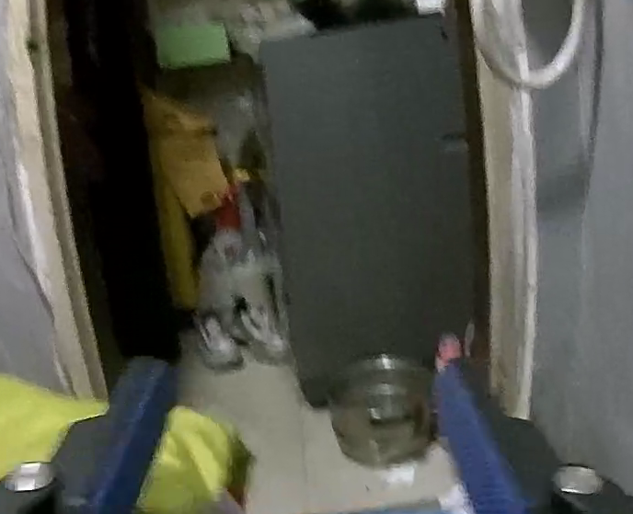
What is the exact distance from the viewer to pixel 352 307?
122.3 cm

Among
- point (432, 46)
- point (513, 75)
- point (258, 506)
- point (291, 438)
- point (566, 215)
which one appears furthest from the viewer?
point (291, 438)

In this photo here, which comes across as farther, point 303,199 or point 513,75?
point 303,199

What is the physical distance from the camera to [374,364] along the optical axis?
1191mm

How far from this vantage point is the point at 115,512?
0.075 metres

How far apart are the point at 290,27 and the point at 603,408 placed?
159.4 centimetres

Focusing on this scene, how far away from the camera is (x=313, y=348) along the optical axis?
1237 millimetres

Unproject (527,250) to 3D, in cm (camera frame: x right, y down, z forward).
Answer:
(32.7, -0.7, 83.5)

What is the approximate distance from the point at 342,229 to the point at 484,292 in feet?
1.164

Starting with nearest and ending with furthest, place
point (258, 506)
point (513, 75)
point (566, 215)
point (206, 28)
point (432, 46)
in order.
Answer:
1. point (513, 75)
2. point (566, 215)
3. point (258, 506)
4. point (432, 46)
5. point (206, 28)

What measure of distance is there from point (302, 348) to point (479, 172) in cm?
56.7

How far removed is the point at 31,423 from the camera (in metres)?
0.393

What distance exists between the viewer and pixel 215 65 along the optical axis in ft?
6.004

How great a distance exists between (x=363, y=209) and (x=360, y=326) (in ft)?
0.850

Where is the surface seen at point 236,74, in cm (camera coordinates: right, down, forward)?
(-26.9, -61.8, 184.3)

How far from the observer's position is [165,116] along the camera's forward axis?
5.387 feet

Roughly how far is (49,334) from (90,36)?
0.926 meters

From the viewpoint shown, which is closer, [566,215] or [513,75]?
[513,75]

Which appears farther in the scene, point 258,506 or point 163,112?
point 163,112

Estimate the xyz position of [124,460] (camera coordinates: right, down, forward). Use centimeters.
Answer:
(-2.9, 3.2, 8.1)

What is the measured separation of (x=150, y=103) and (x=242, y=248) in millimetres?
527

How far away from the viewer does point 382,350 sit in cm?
125.1

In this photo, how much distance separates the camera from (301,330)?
4.021ft
